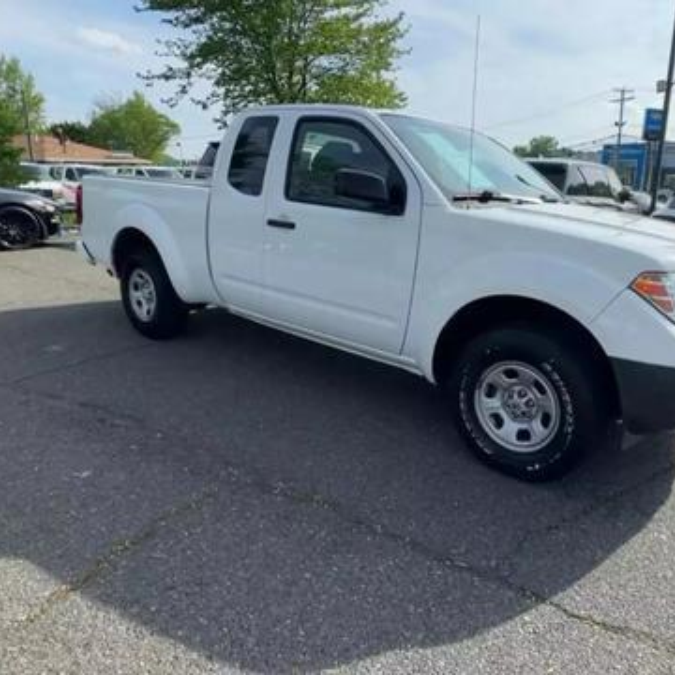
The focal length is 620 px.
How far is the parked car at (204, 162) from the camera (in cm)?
591.0
